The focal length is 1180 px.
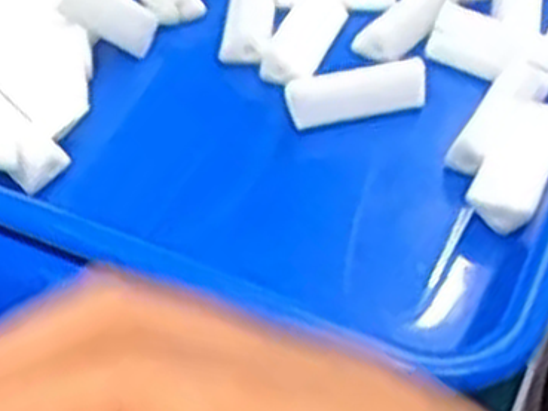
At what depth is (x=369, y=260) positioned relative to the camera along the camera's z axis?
380 millimetres

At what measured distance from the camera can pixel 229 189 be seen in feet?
1.34

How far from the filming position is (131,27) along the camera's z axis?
0.43 m

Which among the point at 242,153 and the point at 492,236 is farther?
the point at 242,153

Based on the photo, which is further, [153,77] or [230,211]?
[153,77]

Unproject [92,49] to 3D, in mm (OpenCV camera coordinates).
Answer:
(-66, -57, 427)

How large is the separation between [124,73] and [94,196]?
0.06 m

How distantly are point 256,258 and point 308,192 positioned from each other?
0.04m

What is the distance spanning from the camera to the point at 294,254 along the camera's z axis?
1.266 feet

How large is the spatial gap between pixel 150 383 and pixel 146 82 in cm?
26.9

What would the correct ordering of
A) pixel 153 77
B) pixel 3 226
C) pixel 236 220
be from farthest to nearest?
pixel 153 77 → pixel 236 220 → pixel 3 226

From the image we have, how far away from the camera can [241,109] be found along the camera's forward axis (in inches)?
17.05

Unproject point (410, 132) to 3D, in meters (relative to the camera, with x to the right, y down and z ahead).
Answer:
(0.047, -0.025, 0.414)

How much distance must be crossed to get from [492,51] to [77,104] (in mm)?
146

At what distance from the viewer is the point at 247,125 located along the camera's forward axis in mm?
429

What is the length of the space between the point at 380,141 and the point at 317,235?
4.6 cm

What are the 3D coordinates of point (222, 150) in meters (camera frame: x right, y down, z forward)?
(-0.018, -0.020, 0.421)

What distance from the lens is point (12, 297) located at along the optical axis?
1.097ft

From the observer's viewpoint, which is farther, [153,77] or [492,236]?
[153,77]

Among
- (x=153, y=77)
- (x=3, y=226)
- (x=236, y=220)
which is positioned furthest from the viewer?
(x=153, y=77)

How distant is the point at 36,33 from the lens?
0.41 metres

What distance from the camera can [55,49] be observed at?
1.355 feet

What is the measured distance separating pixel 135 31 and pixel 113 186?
0.06 meters
